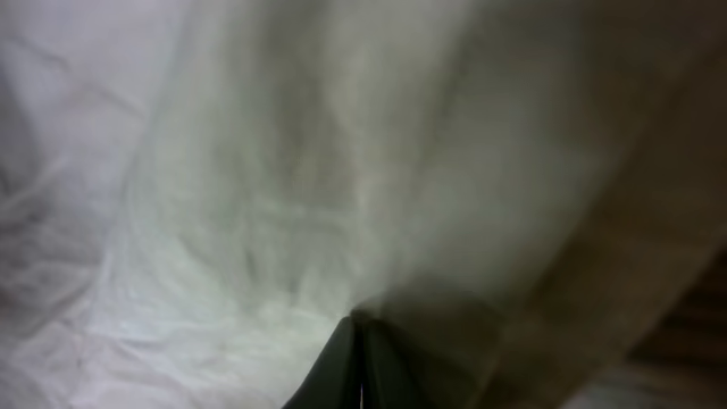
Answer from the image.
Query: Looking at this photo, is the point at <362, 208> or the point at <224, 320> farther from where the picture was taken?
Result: Between the point at <224, 320> and the point at <362, 208>, the one that lies farther from the camera is the point at <224, 320>.
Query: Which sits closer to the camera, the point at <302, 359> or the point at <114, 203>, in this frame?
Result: Between the point at <114, 203> and the point at <302, 359>, the nearer to the camera turns out to be the point at <302, 359>.
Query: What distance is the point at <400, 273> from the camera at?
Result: The picture puts the point at <400, 273> at a depth of 89 mm.
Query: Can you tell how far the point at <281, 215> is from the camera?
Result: From where the picture was taken, the point at <281, 215> is about 98 mm away.
